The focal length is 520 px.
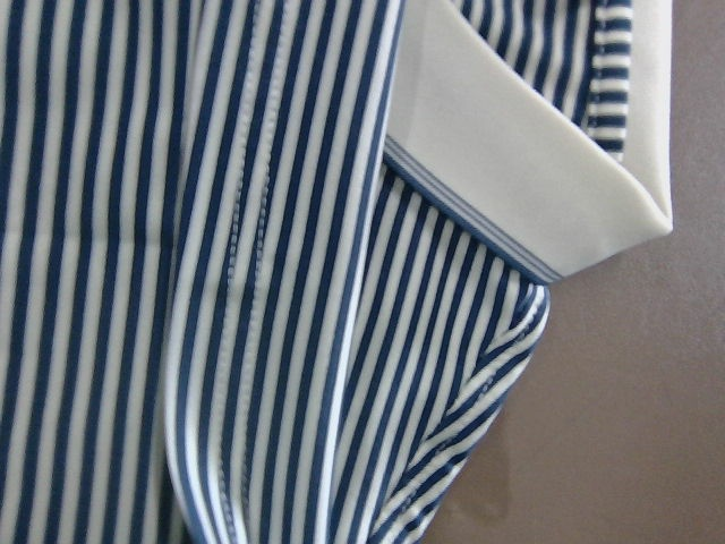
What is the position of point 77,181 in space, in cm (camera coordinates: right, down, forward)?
(-6.9, -2.1, 12.7)

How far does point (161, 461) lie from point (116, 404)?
0.019 m

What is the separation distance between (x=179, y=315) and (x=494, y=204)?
0.290 ft

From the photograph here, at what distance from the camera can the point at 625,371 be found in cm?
17.2

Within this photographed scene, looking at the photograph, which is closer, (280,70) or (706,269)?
(280,70)

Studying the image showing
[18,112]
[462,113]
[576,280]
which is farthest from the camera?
[576,280]

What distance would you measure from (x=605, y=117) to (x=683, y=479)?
0.126 metres

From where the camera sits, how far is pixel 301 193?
0.130 metres

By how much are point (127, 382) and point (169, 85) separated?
0.074 m

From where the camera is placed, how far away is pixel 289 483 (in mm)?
133

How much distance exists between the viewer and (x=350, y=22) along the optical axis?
0.130 metres

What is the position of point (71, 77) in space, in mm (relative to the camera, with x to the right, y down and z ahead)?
(-70, -46, 125)

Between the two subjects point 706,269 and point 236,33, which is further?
point 706,269

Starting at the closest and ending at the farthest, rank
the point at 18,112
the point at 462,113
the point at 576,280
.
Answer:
the point at 18,112 → the point at 462,113 → the point at 576,280

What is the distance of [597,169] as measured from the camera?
0.144 metres

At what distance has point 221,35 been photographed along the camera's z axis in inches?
4.97

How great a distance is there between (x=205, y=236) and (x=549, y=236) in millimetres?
93

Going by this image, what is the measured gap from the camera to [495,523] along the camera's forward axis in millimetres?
164

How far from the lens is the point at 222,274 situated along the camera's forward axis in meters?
0.129

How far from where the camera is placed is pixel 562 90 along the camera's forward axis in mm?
151

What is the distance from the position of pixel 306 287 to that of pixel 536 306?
0.069m

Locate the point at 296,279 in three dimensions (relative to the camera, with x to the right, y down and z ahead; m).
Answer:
(-0.017, 0.002, 0.131)

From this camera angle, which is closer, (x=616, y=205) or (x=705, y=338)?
(x=616, y=205)
